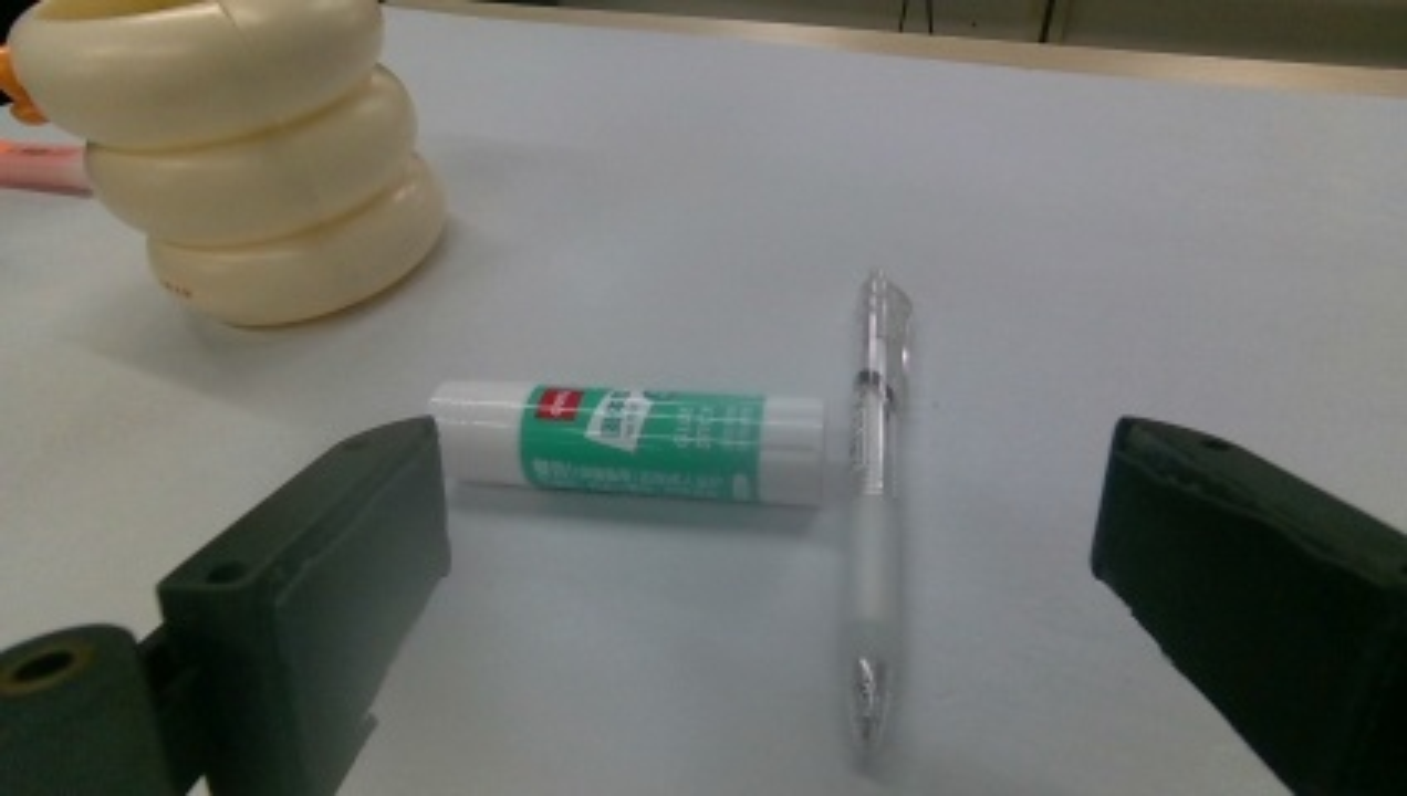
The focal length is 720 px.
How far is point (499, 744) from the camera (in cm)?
13.8
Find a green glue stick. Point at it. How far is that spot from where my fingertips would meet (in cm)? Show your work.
Where the fingertips would meet: at (758, 452), depth ≈ 11.2 cm
Green glue stick: at (705, 446), depth ≈ 16.2 cm
Forward = object depth − fingertip depth = 16.2 − 11.2 = 5.0 cm
Right of the fingertips ≈ -0.8 cm
Down from the fingertips ≈ 0.2 cm
Total distance = √(forward² + right² + down²) = √(5.0² + (-0.8)² + 0.2²) = 5.1 cm
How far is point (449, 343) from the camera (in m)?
0.234
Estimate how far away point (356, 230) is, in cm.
23.8
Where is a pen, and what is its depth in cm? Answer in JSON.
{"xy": [871, 611], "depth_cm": 14.9}
